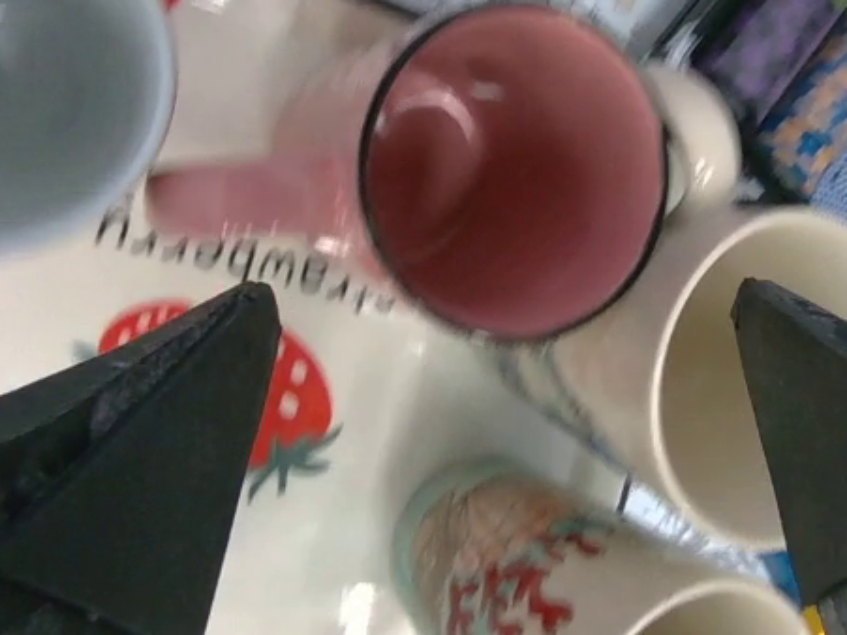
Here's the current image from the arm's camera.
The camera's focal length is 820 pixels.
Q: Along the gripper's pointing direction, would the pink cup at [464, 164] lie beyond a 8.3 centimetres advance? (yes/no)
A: Yes
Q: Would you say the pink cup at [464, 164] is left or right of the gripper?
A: Left
